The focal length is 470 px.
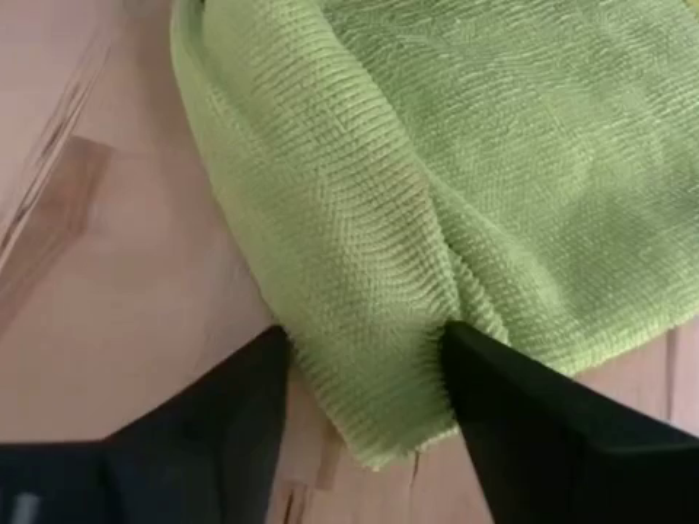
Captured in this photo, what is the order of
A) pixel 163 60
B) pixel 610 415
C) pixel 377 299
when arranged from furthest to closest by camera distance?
1. pixel 163 60
2. pixel 377 299
3. pixel 610 415

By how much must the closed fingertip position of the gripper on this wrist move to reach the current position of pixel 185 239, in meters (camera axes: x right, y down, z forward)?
(-0.044, -0.024, 0.003)

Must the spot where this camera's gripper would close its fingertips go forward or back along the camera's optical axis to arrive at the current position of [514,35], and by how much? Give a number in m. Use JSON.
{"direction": "forward", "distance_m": 0.028}

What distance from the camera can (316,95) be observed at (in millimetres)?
103

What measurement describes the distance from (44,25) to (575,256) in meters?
0.151

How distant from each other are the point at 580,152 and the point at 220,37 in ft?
0.321

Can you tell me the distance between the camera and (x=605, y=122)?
0.444 feet

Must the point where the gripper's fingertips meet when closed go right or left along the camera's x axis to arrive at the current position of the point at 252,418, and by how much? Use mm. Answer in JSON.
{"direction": "left", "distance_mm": 19}

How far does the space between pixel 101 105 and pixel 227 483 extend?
10.2 centimetres

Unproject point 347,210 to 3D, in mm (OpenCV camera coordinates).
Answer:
(-1, -11, 103)

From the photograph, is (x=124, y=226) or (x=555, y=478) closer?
(x=555, y=478)

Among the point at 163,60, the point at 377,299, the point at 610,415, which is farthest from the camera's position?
the point at 163,60

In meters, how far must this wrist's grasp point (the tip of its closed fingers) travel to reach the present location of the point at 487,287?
0.030

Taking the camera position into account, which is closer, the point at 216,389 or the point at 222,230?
the point at 216,389

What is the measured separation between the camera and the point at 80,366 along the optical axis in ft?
0.330

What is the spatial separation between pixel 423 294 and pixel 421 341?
0.033 ft

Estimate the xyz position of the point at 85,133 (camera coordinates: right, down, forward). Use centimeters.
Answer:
(-6.7, -3.2, 11.5)

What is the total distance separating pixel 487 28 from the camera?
13.6cm

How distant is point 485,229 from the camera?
11.4 cm

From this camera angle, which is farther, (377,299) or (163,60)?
(163,60)

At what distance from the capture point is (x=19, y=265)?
0.104 meters

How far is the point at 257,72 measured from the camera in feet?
0.344

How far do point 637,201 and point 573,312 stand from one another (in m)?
0.040

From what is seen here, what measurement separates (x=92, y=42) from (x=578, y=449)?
0.141m

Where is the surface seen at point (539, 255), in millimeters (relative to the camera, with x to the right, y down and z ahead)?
(47, -2, 120)

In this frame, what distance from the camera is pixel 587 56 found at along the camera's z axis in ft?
0.462

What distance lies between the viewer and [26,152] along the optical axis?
111 millimetres
